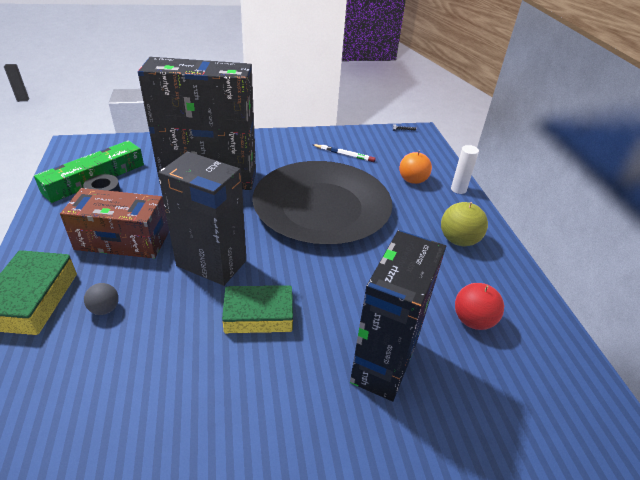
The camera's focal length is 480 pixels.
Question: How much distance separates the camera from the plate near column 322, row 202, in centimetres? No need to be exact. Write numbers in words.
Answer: Eighty-seven centimetres.

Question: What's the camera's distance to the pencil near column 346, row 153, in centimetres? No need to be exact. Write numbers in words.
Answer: One hundred centimetres.

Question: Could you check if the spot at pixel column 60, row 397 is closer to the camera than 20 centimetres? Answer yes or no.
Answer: No.

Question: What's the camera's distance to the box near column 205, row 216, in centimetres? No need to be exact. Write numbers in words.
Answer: Sixty-three centimetres.

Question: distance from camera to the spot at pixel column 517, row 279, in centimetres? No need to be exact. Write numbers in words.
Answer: Seventy-five centimetres.

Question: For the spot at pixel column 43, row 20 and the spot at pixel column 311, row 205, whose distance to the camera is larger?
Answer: The spot at pixel column 43, row 20.

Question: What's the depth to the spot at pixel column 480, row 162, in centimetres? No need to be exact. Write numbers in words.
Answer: One hundred twenty-one centimetres.

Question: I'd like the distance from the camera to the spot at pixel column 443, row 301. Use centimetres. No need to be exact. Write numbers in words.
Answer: Seventy-one centimetres.

